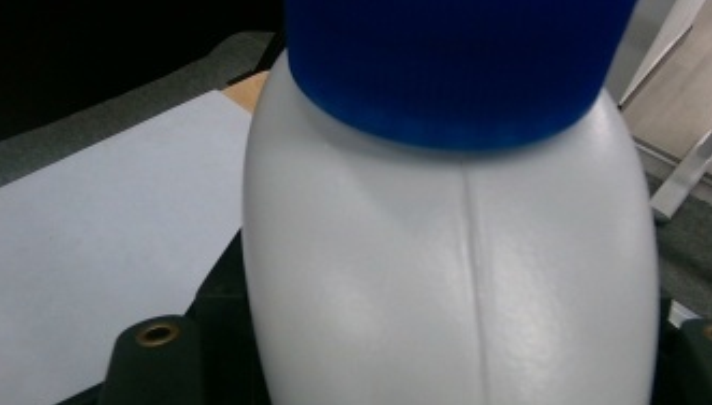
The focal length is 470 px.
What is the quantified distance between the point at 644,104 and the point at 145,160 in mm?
1678

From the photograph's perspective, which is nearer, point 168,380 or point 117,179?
point 168,380

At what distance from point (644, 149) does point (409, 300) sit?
1.620 metres

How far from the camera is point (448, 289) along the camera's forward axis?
0.063 meters

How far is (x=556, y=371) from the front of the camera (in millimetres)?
59

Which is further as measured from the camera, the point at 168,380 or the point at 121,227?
the point at 121,227

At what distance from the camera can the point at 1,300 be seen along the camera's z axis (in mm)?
300

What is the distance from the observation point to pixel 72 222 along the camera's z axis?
0.345m

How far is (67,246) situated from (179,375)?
32.3 cm

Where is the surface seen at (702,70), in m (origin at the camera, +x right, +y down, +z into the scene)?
(1.306, -0.499, 1.736)

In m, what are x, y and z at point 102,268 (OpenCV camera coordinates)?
(-0.173, 0.045, 0.320)

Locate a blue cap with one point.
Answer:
(461, 61)

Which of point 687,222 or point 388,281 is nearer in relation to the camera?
point 388,281

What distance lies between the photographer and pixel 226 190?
37.4 cm

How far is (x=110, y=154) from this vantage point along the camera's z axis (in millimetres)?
395

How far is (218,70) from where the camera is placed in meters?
1.611

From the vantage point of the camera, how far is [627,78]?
1444mm
